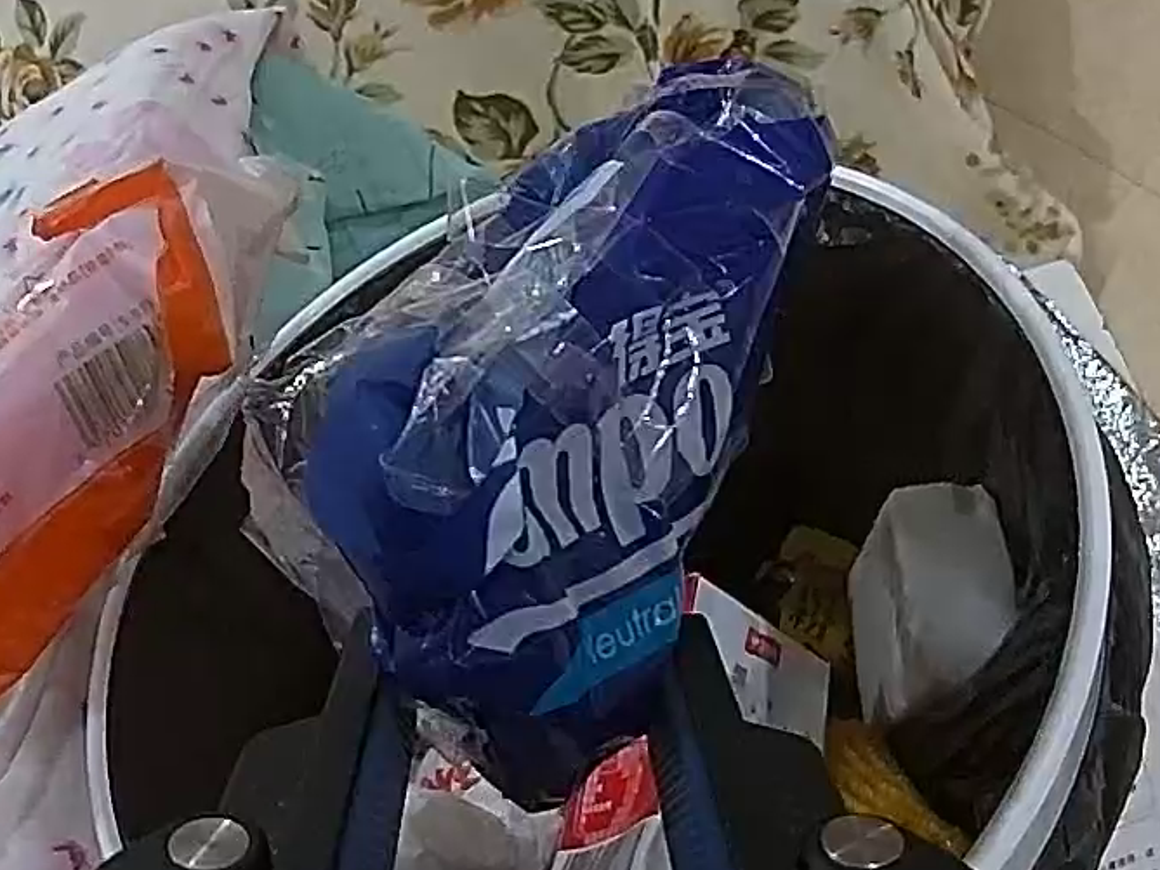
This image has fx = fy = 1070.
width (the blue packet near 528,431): 1.7 in
